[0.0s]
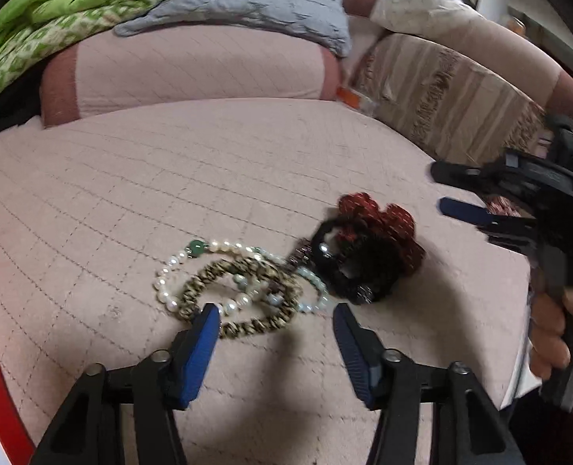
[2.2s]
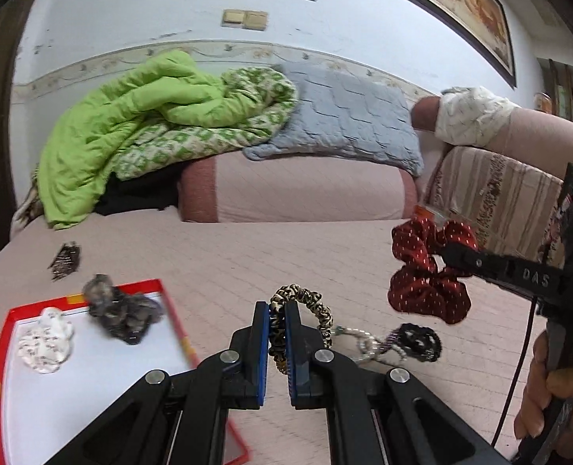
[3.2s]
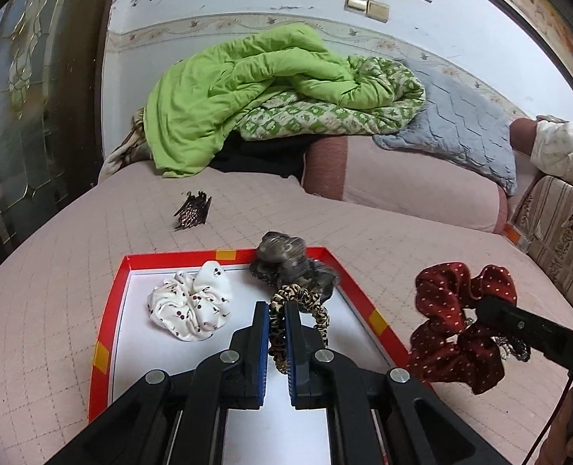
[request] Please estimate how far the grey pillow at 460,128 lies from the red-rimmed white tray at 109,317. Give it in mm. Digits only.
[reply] 949
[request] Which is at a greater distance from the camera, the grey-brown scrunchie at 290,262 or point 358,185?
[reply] point 358,185
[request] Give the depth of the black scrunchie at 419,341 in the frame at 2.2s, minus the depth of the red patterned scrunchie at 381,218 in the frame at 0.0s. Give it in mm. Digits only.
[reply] 54
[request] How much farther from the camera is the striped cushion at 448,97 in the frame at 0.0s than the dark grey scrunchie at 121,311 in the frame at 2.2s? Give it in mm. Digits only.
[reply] 254
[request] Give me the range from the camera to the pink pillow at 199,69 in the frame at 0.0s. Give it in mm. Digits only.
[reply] 412
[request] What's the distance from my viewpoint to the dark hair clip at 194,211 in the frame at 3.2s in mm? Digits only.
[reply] 375
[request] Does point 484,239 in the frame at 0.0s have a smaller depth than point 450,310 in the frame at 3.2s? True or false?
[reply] False.
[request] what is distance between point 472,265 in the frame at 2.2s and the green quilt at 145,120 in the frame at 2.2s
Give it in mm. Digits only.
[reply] 789
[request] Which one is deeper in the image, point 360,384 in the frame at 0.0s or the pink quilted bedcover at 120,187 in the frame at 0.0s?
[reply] pink quilted bedcover at 120,187 in the frame at 0.0s
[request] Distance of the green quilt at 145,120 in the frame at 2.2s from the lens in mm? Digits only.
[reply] 574
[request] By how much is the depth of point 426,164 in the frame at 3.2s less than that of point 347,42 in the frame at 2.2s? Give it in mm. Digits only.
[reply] 167
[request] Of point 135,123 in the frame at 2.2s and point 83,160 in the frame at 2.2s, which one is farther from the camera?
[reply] point 135,123 in the frame at 2.2s
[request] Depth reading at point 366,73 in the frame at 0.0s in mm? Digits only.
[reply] 619
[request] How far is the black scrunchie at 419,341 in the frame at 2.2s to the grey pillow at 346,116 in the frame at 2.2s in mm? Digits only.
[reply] 686
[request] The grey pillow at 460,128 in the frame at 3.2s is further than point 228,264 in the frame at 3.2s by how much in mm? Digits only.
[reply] 297
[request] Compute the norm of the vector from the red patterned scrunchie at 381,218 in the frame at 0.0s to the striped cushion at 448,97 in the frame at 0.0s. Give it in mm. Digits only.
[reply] 553
